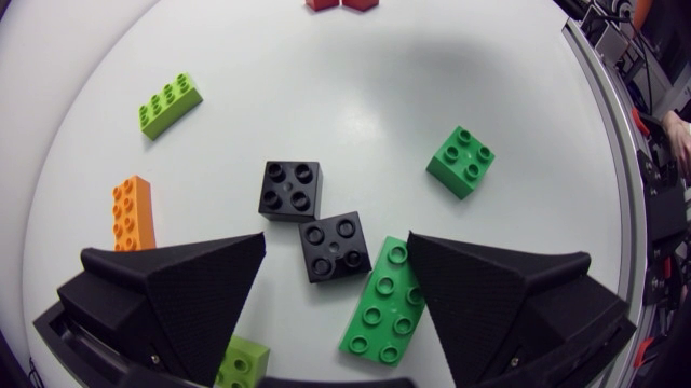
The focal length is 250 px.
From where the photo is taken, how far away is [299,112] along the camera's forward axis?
17.5 centimetres

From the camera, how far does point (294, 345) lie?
0.375ft

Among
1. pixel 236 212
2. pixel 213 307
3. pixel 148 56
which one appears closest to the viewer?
pixel 213 307

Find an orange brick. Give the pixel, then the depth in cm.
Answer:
(132,213), 13.4 cm

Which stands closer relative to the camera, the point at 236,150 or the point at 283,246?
the point at 283,246

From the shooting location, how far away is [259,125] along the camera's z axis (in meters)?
0.174

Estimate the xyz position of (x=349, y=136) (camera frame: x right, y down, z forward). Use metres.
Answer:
(0.010, -0.026, 0.164)

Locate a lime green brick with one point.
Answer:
(170, 104)

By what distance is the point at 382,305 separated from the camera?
0.339 ft

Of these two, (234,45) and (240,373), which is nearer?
(240,373)

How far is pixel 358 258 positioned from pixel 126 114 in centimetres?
29.2

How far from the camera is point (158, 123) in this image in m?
0.173

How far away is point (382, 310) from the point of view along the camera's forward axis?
0.332 feet

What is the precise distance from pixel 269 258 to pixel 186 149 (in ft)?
0.372

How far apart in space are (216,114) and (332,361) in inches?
7.77

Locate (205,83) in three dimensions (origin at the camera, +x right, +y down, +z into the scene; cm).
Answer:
(-12.3, -8.8, 20.1)

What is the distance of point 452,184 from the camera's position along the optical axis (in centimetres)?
13.6

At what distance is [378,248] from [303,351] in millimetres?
76

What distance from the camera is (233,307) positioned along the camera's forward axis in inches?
3.08
